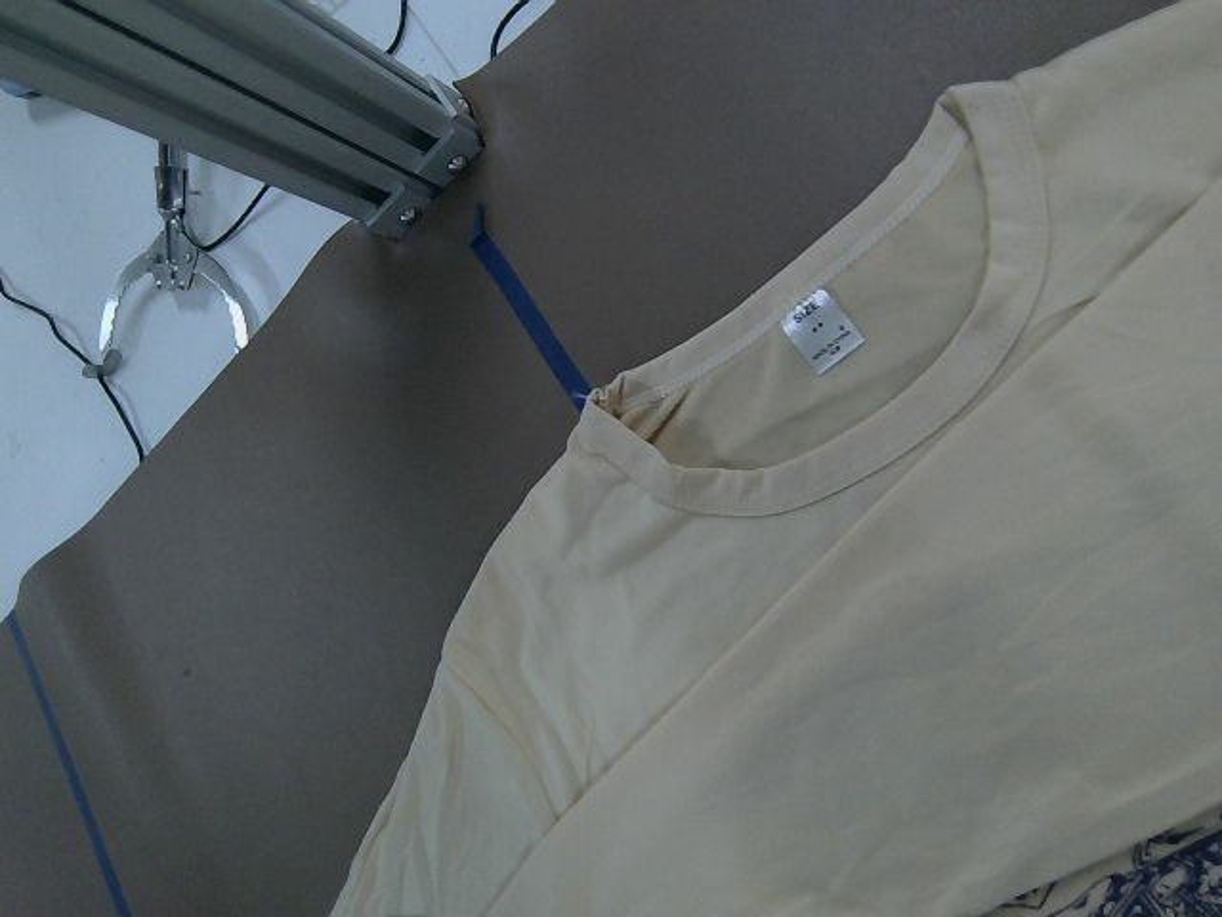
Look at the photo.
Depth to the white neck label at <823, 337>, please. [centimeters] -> Roughly 32.5cm.
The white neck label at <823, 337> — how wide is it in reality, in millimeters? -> 21mm, roughly.
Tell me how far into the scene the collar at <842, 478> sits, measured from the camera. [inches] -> I'd say 12.6in.
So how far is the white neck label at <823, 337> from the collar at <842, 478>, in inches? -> Best guess: 2.1in.
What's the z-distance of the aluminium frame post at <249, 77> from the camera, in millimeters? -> Depth: 301mm.
